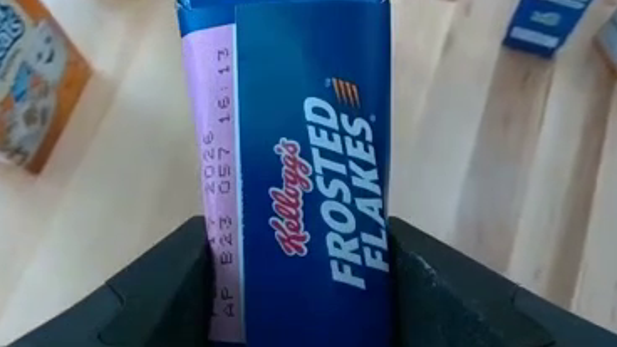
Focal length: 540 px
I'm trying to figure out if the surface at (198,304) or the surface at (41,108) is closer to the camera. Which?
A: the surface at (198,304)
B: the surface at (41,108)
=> A
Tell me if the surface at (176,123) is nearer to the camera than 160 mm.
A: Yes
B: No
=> B
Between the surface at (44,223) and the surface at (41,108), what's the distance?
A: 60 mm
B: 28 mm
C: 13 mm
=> A
